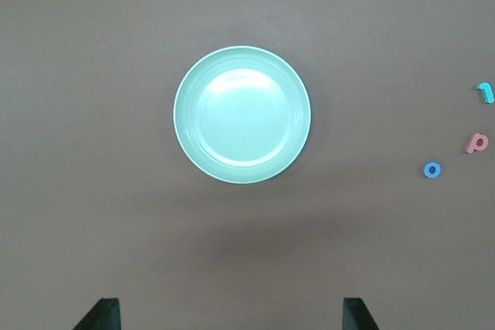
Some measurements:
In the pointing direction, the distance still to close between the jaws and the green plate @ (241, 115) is 40.7cm.
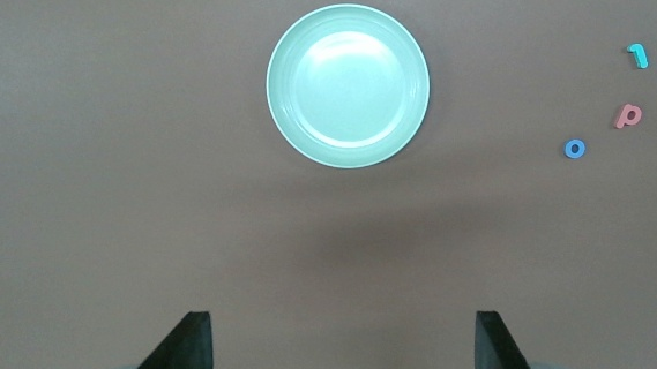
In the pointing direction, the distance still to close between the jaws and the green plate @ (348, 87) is 40.6cm.
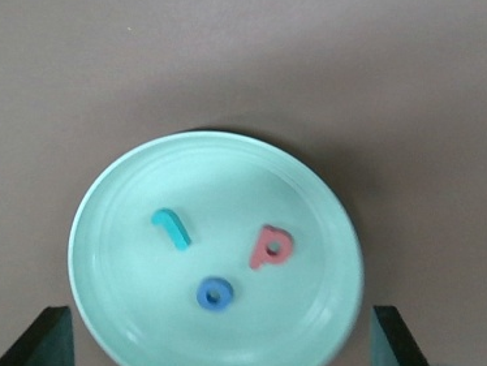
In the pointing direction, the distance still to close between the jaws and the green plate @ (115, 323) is 18.5cm.
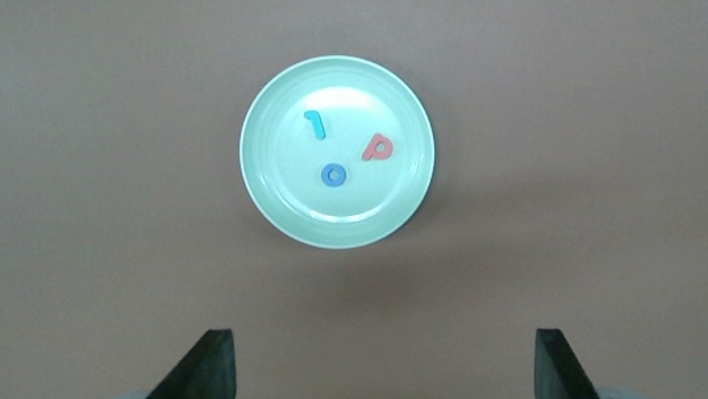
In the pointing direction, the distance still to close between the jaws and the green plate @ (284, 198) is 36.8cm.
